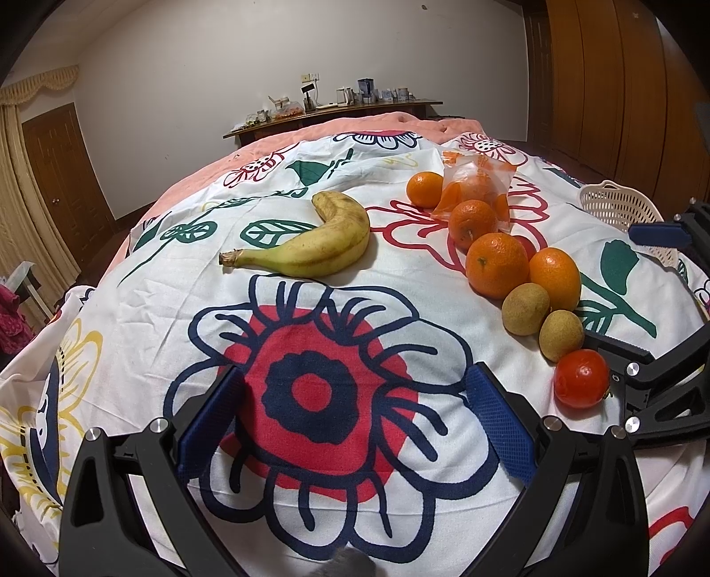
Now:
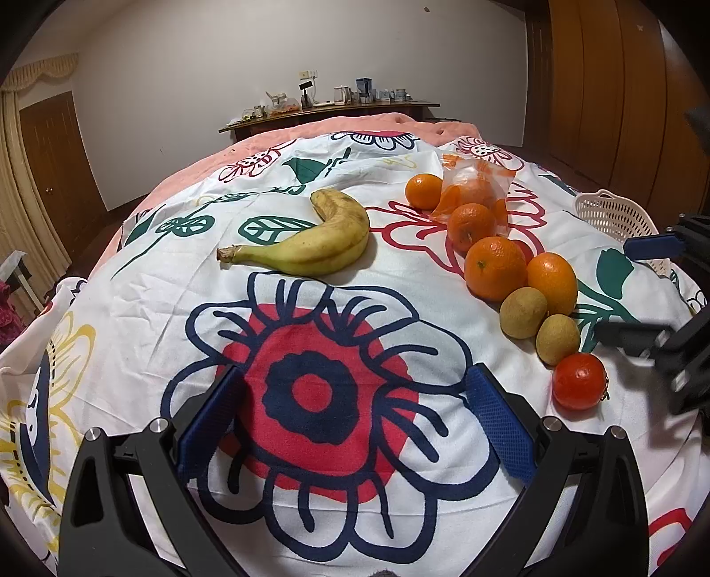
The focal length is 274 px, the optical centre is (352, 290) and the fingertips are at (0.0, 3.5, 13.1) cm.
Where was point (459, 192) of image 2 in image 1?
[460, 189]
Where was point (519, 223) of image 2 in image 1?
[522, 217]
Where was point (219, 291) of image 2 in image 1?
[221, 295]
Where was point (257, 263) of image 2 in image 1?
[258, 267]
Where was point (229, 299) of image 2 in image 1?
[231, 302]
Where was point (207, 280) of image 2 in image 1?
[209, 284]
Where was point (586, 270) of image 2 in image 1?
[589, 263]
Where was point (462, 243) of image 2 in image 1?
[463, 240]
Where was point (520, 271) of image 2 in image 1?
[522, 267]
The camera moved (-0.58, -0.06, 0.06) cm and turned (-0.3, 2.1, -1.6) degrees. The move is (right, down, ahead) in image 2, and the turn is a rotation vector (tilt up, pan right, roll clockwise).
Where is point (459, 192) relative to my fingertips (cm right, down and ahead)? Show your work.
Match in image 1: (460, 189)
Lens distortion: too large to triangulate
Depth by eye: about 21.1 cm
Right of the camera: about 9.2 cm
Down from the camera: about -8.4 cm
Offset = (right, down, depth) - fingertips = (9.2, -8.4, 21.1) - (0.0, 3.5, 13.1) = (9.2, -11.9, 8.0) cm
Between the fingers? no
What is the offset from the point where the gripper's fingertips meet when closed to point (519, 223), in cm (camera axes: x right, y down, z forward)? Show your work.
Match in image 1: (522, 217)
Lens distortion: too large to triangulate
Depth by eye: about 20.8 cm
Right of the camera: about 15.2 cm
Down from the camera: about -6.1 cm
Offset = (right, down, depth) - fingertips = (15.2, -6.1, 20.8) - (0.0, 3.5, 13.1) = (15.2, -9.6, 7.7) cm
Between the fingers? no
